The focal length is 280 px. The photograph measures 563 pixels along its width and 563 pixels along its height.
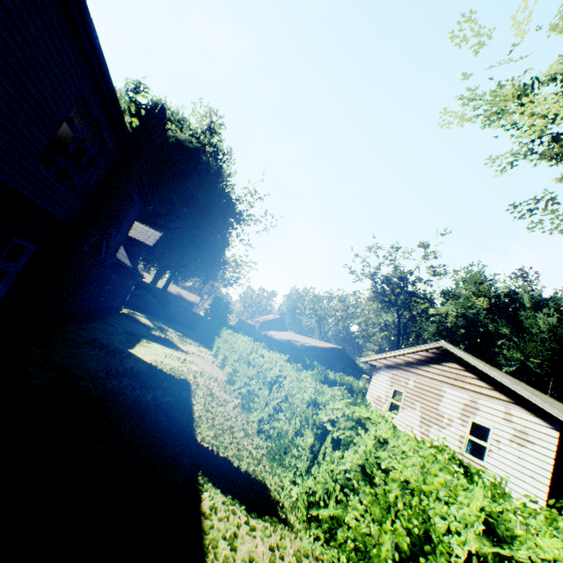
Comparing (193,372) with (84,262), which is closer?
(84,262)

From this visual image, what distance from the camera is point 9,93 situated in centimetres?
493

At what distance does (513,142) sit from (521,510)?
8.02 m

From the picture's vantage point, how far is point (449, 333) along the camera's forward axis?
213 feet

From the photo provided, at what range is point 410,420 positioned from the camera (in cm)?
1545

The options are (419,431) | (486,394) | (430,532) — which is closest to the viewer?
(430,532)

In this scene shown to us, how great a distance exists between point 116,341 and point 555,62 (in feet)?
51.4

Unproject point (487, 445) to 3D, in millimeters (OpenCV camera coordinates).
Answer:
(8588, 6830, 11719)

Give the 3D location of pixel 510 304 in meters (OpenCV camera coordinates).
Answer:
(53.73, 5.47, 66.00)

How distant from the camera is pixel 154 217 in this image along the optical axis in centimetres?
4925

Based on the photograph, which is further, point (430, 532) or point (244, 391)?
point (244, 391)

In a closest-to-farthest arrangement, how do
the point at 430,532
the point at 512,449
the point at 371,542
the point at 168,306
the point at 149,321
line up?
the point at 430,532 < the point at 371,542 < the point at 512,449 < the point at 149,321 < the point at 168,306

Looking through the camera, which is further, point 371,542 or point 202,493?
point 202,493

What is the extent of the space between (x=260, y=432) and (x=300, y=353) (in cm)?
3079

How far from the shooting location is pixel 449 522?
3.27 meters

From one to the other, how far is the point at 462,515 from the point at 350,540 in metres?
1.87

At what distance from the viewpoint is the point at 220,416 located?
8969 mm

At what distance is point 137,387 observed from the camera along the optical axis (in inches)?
335

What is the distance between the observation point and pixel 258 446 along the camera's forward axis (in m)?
8.04

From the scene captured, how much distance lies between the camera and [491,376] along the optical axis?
12.8m

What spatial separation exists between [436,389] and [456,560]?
13538 mm

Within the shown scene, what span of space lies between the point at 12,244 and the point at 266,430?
8.39 m

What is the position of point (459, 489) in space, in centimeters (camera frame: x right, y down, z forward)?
(244, 285, 385)
